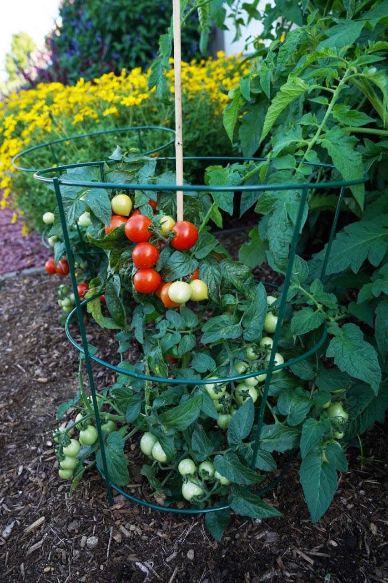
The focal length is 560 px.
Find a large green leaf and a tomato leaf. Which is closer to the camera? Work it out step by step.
Large green leaf: at (345, 158), depth ~ 63.4 cm
Tomato leaf: at (355, 355), depth ~ 71.0 cm
Depths: 63.4 < 71.0
Closer: large green leaf
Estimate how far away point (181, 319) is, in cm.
75.0
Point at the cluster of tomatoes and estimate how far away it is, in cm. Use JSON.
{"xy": [153, 249], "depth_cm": 70.5}
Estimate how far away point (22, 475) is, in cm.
89.9
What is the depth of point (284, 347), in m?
0.814
